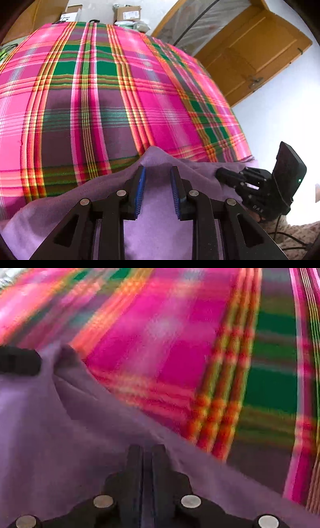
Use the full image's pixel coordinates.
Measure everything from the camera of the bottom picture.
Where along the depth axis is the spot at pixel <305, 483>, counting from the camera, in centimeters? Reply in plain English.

The camera is separated from the spot at pixel <305, 483> by 11.3 centimeters.

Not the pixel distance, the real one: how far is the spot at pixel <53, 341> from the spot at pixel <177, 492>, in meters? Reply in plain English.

The distance of the spot at pixel <53, 341> from the spot at pixel <177, 492> is about 0.204 meters.

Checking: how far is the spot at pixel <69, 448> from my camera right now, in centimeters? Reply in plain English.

Relative to the camera, the spot at pixel <69, 448> sits at a depth of 14.0 centimeters.

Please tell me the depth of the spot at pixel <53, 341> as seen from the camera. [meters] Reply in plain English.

From the lens, the spot at pixel <53, 341> is about 0.230 meters away.

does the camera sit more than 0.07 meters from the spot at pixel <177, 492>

Yes.

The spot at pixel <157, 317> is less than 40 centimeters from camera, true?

Yes.

